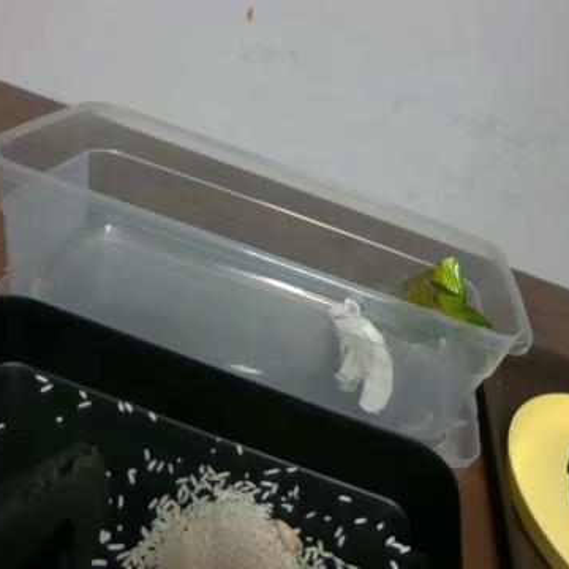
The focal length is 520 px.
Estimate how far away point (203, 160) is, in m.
0.38
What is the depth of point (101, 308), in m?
0.30
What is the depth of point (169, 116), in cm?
58.1
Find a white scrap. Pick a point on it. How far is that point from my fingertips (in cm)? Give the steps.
Where the fingertips would meet: at (331, 467), depth ≈ 9.5 cm
White scrap: at (365, 354), depth ≈ 29.3 cm
Forward = object depth - fingertip depth = 29.3 - 9.5 = 19.8 cm
Right of the fingertips ≈ 1.8 cm
Down from the fingertips ≈ 0.6 cm
Straight-line distance = √(forward² + right² + down²) = √(19.8² + 1.8² + 0.6²) = 19.9 cm
